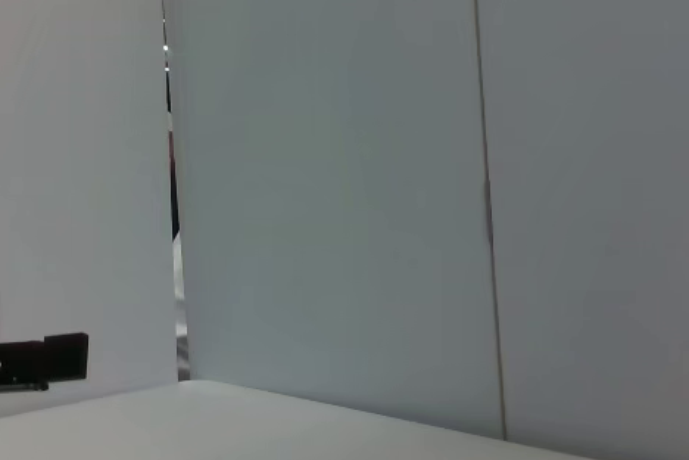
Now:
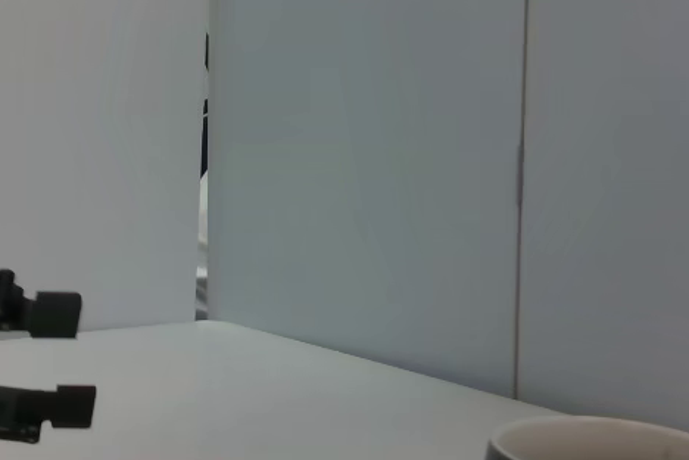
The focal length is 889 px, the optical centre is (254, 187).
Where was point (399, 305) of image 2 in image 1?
[381, 349]
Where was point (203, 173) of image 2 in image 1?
[175, 232]
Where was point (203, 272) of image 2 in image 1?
[183, 329]
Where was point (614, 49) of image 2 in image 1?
[568, 77]
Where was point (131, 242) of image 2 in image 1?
[106, 305]
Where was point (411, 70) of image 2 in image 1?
[371, 110]
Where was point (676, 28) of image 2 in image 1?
[627, 53]
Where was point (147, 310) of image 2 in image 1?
[128, 373]
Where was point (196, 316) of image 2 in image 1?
[179, 376]
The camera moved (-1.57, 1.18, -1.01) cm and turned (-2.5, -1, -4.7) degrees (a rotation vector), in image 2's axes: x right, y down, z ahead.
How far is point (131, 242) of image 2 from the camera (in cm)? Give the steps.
In image 1: (106, 305)
Lens distortion: small
Without the rotation = (106, 305) rotated by (2.5, 1, 4.7) degrees = (115, 254)
Shift in x = 115 - 131 = -16 px
Pixels from centre = 115 - 254 = -139 px
Depth = (focal length * move right - pixels from centre * move ahead) / shift = (889 * (-1.57) - (-139) * (-1.01)) / (-16) = (-1395.73 - 140.39) / (-16) = -1536.12 / (-16) = 96.0 cm
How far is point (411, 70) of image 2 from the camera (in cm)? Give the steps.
In image 1: (371, 110)
Lens distortion: small
Without the rotation = (371, 110) rotated by (2.5, 1, 4.7) degrees = (395, 81)
Shift in x = 395 - 411 = -16 px
Pixels from centre = 395 - 254 = 141 px
Depth = (focal length * move right - pixels from centre * move ahead) / shift = (889 * (-1.57) - 141 * (-1.01)) / (-16) = (-1395.73 - (-142.41)) / (-16) = -1253.32 / (-16) = 78.3 cm
